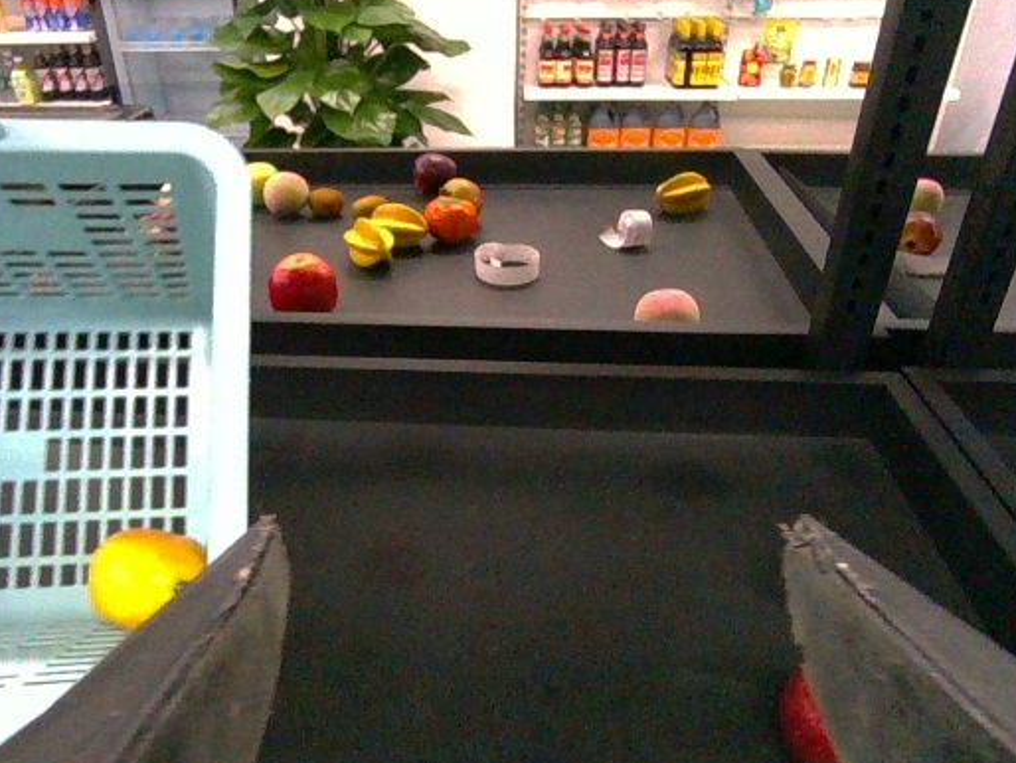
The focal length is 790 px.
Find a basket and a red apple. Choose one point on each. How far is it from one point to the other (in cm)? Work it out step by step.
Basket: pixel (34, 285), depth ≈ 48.9 cm
Red apple: pixel (303, 279), depth ≈ 105.5 cm
Gap in the image plane ≈ 8.5 cm
Depth gap = 105.5 - 48.9 = 56.6 cm
Distance = √(gap in the image plane² + depth gap²) = √(8.5² + 56.6²) = 57.2 cm
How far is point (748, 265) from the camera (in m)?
1.21
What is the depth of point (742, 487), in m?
0.77
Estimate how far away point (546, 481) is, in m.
0.78
